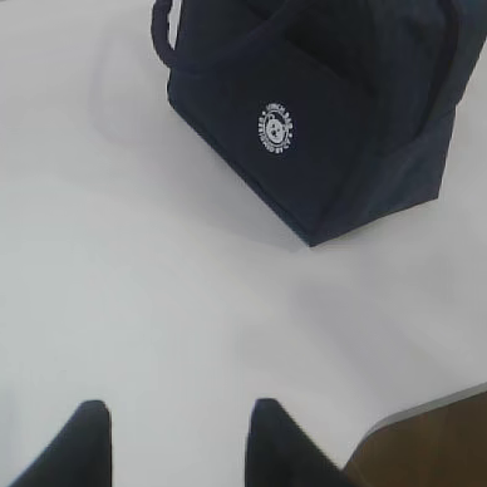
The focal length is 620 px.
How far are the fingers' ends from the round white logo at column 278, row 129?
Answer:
Approximately 34.7 cm.
